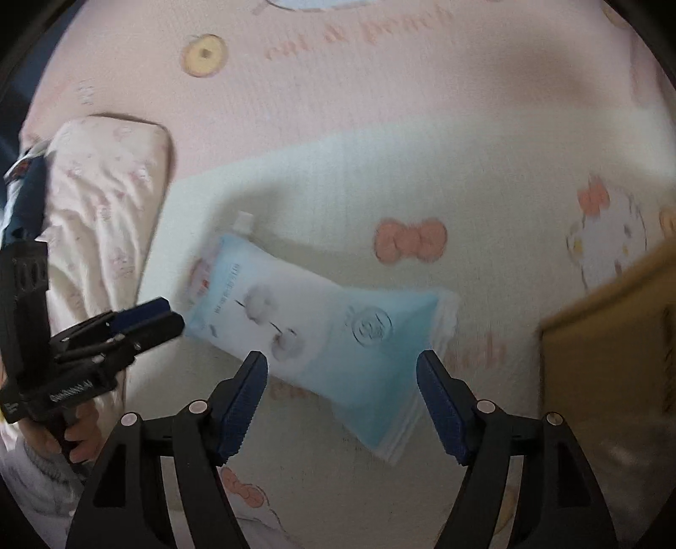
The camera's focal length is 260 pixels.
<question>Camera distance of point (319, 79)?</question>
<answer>8.7 in.</answer>
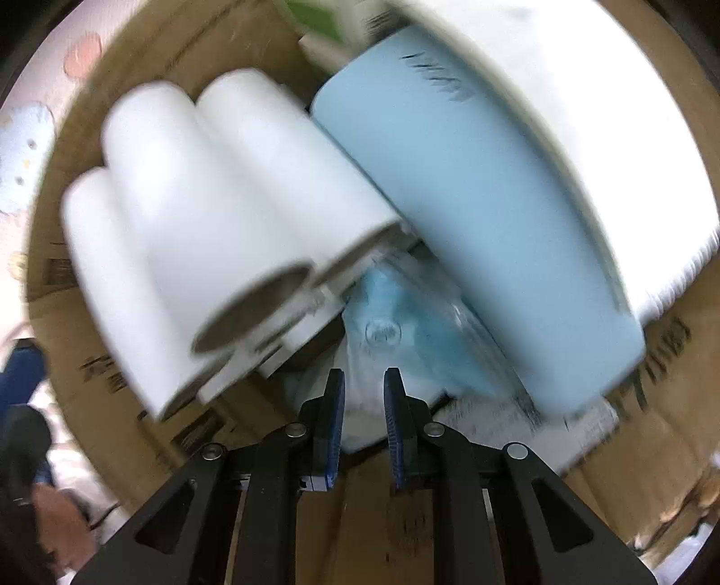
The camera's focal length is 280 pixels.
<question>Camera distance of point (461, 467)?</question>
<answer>2.4 in.</answer>
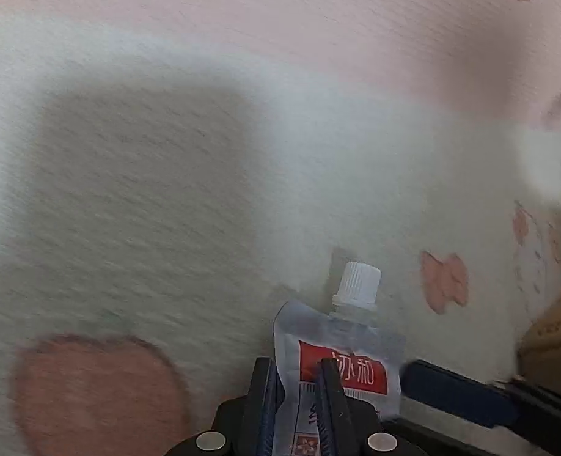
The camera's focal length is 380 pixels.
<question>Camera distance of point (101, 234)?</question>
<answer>4.9 in.</answer>
